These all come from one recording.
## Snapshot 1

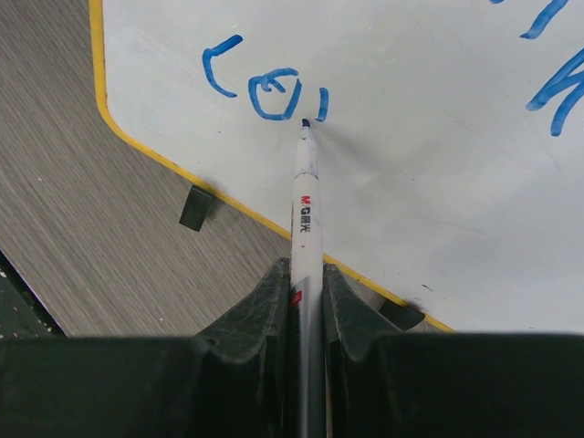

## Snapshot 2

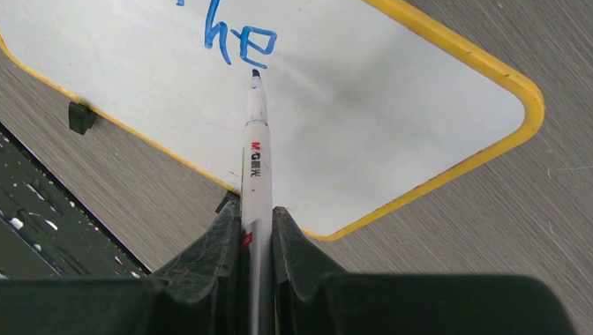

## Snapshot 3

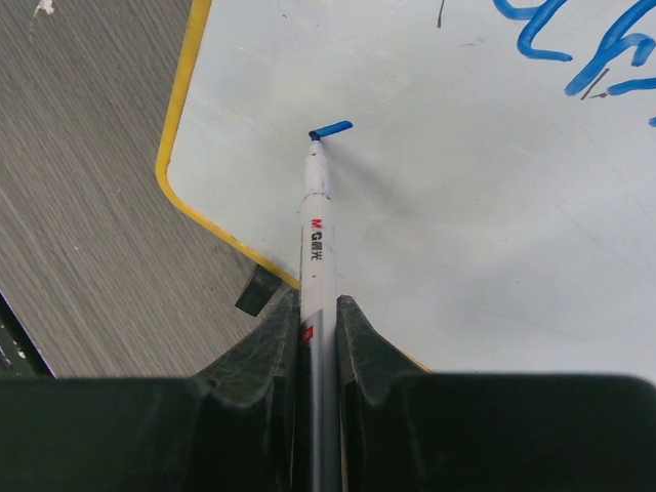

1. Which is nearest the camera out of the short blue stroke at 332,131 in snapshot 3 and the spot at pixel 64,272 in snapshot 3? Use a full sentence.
Comparing the short blue stroke at 332,131 in snapshot 3 and the spot at pixel 64,272 in snapshot 3, the smaller distance from the camera belongs to the short blue stroke at 332,131 in snapshot 3.
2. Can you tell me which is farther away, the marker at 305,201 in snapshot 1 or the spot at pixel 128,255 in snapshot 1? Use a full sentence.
Of the marker at 305,201 in snapshot 1 and the spot at pixel 128,255 in snapshot 1, the one with the larger depth is the spot at pixel 128,255 in snapshot 1.
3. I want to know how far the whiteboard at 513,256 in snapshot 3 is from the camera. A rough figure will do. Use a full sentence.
The distance between the lens and the whiteboard at 513,256 in snapshot 3 is 169 millimeters.
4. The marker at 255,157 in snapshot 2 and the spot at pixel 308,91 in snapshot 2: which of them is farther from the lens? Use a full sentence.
Measured from the camera, the farther of the marker at 255,157 in snapshot 2 and the spot at pixel 308,91 in snapshot 2 is the spot at pixel 308,91 in snapshot 2.
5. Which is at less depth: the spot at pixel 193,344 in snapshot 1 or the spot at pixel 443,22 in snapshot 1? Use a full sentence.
The nearer to the camera, of the spot at pixel 193,344 in snapshot 1 and the spot at pixel 443,22 in snapshot 1, is the spot at pixel 193,344 in snapshot 1.
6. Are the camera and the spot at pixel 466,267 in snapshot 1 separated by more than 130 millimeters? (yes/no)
yes
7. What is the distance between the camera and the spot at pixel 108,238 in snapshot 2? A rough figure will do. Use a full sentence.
The distance from the camera to the spot at pixel 108,238 in snapshot 2 comes out to 339 millimeters.
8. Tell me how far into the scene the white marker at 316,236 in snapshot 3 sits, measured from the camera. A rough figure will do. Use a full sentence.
Relative to the camera, the white marker at 316,236 in snapshot 3 sits at a depth of 129 millimeters.
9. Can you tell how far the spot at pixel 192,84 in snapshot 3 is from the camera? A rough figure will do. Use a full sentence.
The distance between the lens and the spot at pixel 192,84 in snapshot 3 is 168 millimeters.
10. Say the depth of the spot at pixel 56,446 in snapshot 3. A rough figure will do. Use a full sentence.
The spot at pixel 56,446 in snapshot 3 has a depth from the camera of 31 millimeters.
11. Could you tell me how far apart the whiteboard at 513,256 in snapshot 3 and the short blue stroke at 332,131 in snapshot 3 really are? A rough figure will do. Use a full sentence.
A straight line from the whiteboard at 513,256 in snapshot 3 to the short blue stroke at 332,131 in snapshot 3 would be 84 millimeters long.
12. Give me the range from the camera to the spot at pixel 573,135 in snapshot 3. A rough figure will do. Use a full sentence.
The camera is separated from the spot at pixel 573,135 in snapshot 3 by 131 millimeters.
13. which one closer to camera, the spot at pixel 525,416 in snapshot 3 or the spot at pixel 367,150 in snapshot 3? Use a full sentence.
Of the spot at pixel 367,150 in snapshot 3 and the spot at pixel 525,416 in snapshot 3, the one nearer the lens is the spot at pixel 525,416 in snapshot 3.
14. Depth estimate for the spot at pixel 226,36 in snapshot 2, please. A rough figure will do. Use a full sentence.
Along the camera's viewing axis, the spot at pixel 226,36 in snapshot 2 is 180 millimeters out.
